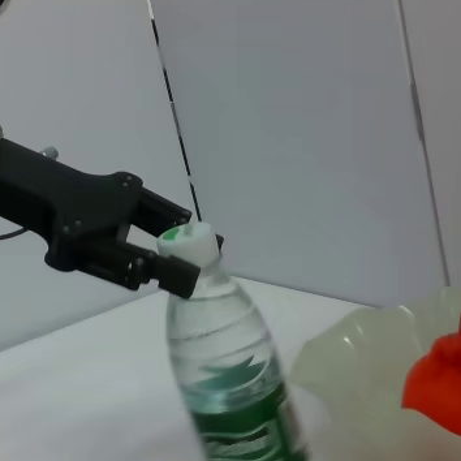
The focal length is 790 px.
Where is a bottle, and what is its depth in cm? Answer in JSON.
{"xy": [223, 357], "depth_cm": 44.3}
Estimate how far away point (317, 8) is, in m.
0.704
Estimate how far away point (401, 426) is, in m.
0.452
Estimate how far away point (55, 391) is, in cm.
76.1
